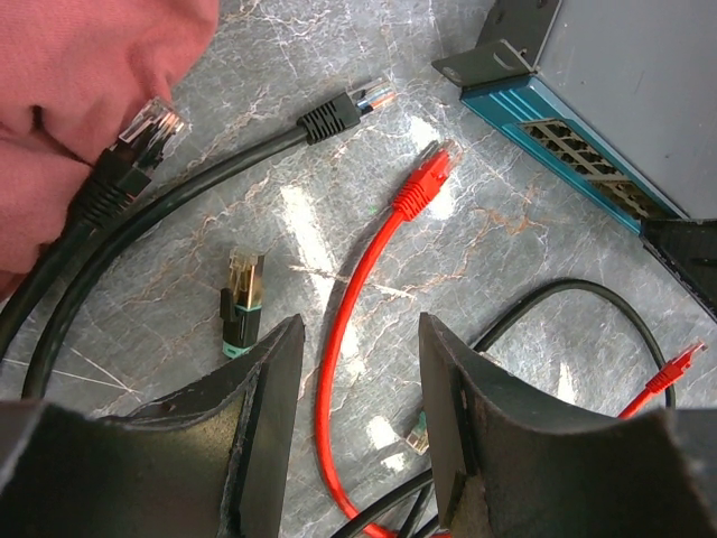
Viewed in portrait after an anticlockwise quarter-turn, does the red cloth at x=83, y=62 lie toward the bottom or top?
bottom
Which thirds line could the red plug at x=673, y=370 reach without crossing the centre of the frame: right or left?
right
